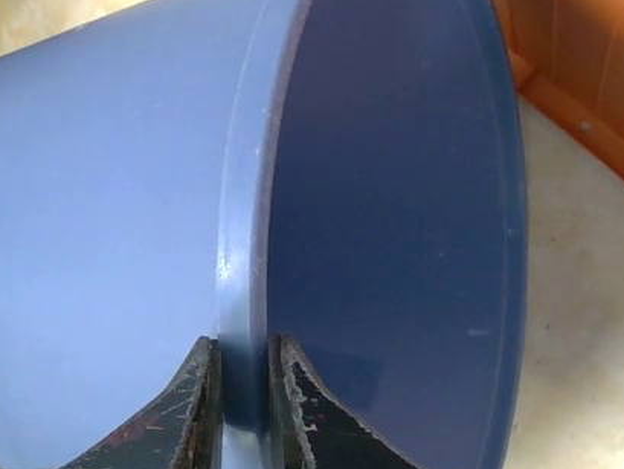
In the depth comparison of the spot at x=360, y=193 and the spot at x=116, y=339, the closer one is the spot at x=116, y=339.
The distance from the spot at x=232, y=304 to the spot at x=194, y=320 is 1.4 cm.
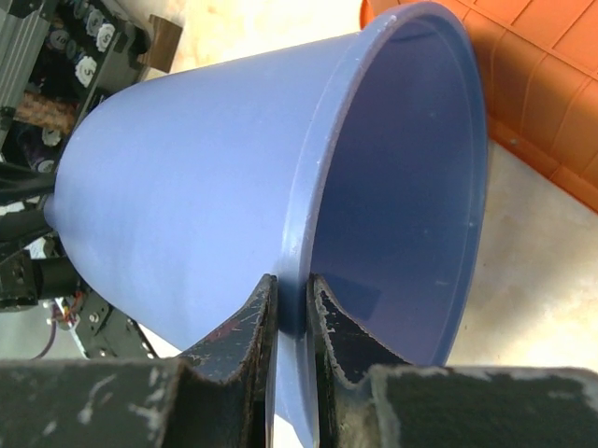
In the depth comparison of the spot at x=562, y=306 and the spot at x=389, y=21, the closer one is the spot at x=389, y=21.
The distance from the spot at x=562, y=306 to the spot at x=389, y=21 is 25.2 cm.
